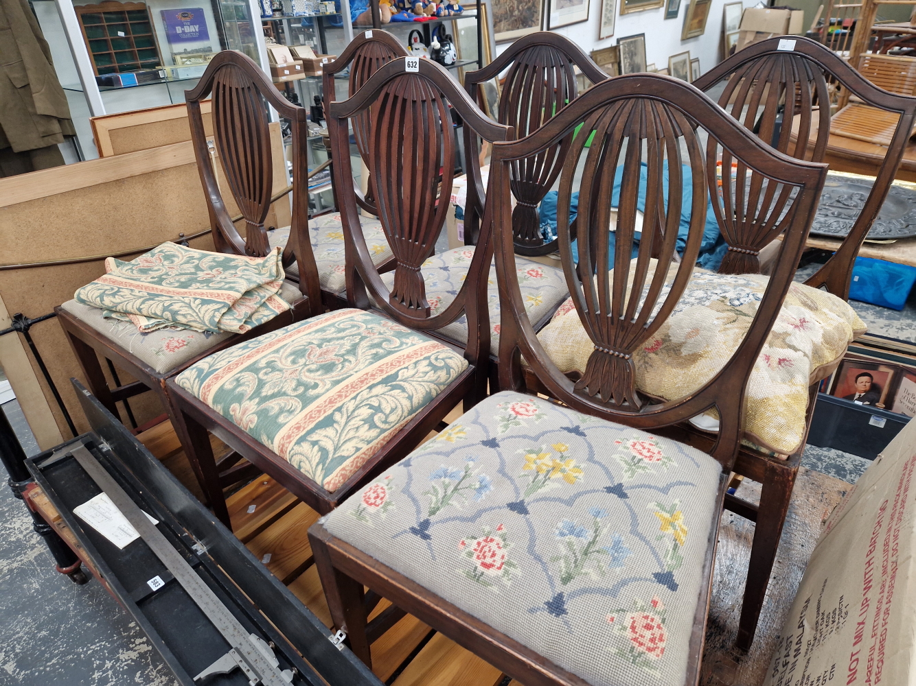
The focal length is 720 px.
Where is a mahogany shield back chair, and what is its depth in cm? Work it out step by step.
Position in the image: (358, 350)
Edges: (226, 523), (453, 84)
Size in the image = √((453 - 226)² + (523 - 84)²) = 494 px
Real size ≈ 86.4 cm
Depth = focal length · real size / size in the image = 720 · 86.4 / 494 = 125.9 cm
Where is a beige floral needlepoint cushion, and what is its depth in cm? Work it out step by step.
Position in the image: (716, 342)
Edges: (537, 337), (840, 356)
Size in the image = √((840 - 537)² + (356 - 337)²) = 304 px
Real size ≈ 48.4 cm
Depth = focal length · real size / size in the image = 720 · 48.4 / 304 = 114.6 cm
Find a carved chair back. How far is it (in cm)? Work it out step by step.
Position in the image: (649, 296)
Edges: (621, 420), (660, 77)
Size in the image = √((660 - 621)² + (420 - 77)²) = 345 px
Real size ≈ 49.3 cm
Depth = focal length · real size / size in the image = 720 · 49.3 / 345 = 102.9 cm
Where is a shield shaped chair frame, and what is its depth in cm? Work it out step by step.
Position in the image: (253, 208)
Edges: (213, 507), (264, 76)
Size in the image = √((264 - 213)² + (507 - 76)²) = 434 px
Real size ≈ 94.7 cm
Depth = focal length · real size / size in the image = 720 · 94.7 / 434 = 157.1 cm
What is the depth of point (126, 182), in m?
1.72
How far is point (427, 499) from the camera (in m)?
0.99
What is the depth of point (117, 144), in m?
1.69
